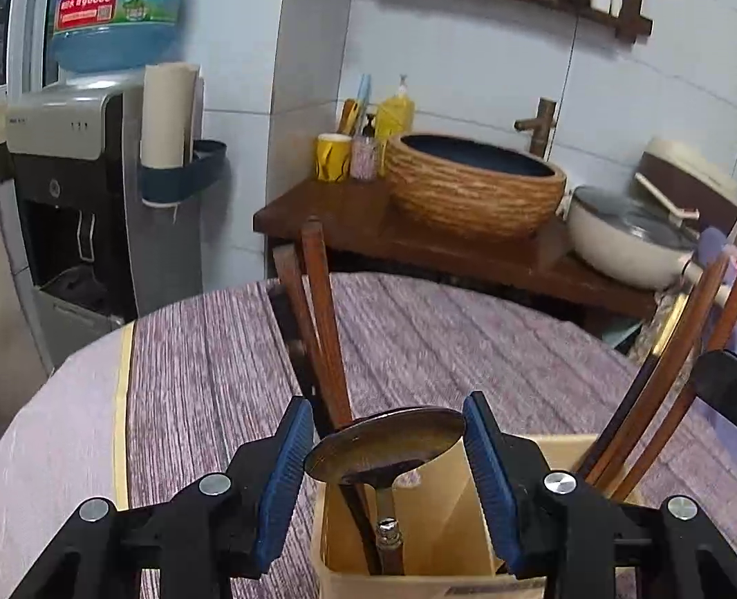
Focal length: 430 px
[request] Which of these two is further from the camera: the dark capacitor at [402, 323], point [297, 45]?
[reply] Not visible
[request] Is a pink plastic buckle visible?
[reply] Nope
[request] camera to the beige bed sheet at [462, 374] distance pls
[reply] No beige bed sheet in this image
[request] At which pixel can you see a round table, and how far away, in millimeters?
[reply] [442, 336], 499 mm
[request] Kindly provide the distance between point [286, 235] and point [385, 438].
[reply] 699 mm
[request] Locate a spoon with one point.
[reply] [386, 443]
